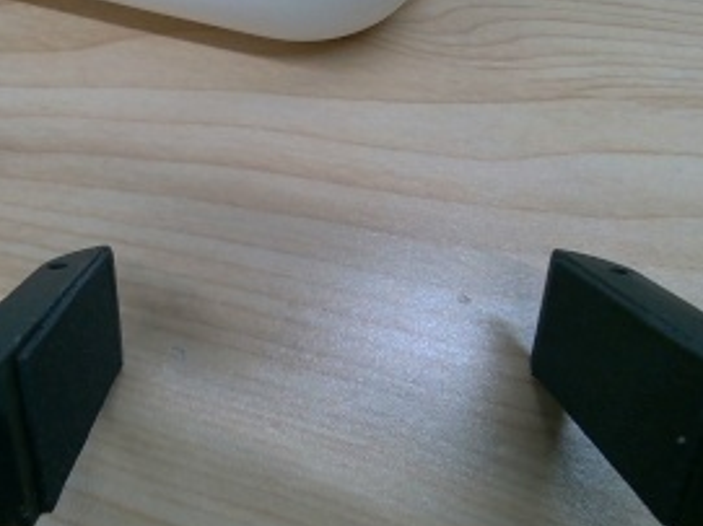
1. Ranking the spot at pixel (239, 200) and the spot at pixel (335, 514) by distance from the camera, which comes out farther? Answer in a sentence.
Between the spot at pixel (239, 200) and the spot at pixel (335, 514), the object deeper in the scene is the spot at pixel (239, 200).
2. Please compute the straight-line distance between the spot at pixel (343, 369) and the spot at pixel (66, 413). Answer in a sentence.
The direct distance between the spot at pixel (343, 369) and the spot at pixel (66, 413) works out to 4.9cm.
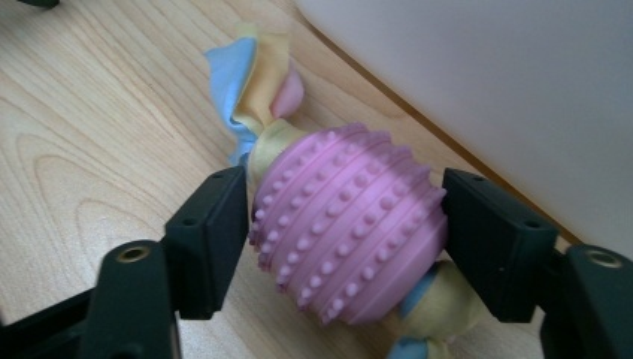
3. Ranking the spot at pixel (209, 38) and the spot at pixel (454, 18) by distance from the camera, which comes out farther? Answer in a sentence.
Between the spot at pixel (209, 38) and the spot at pixel (454, 18), the object deeper in the scene is the spot at pixel (209, 38).
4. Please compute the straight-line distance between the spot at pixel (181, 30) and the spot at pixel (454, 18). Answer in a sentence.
The direct distance between the spot at pixel (181, 30) and the spot at pixel (454, 18) works out to 12.9cm.
